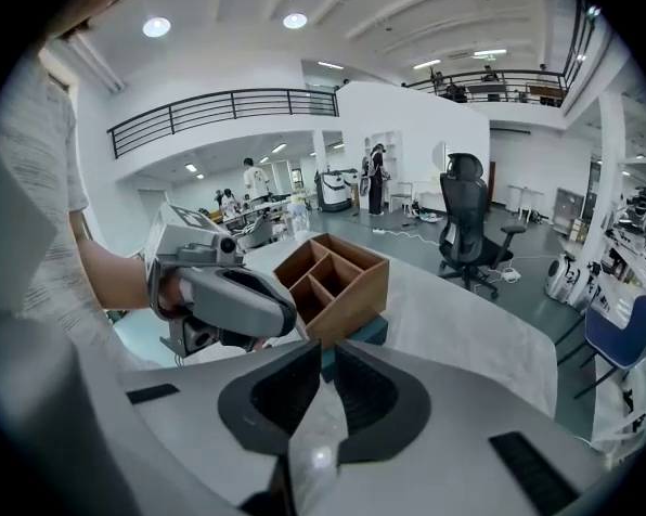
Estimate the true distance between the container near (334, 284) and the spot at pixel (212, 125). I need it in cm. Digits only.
472.5

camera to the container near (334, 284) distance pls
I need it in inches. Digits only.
13.4

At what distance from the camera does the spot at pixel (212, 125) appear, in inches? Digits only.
108.9

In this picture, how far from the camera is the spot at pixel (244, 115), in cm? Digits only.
303.2

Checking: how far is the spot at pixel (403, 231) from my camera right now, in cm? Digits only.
261.0

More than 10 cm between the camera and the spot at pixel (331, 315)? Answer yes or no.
Yes.

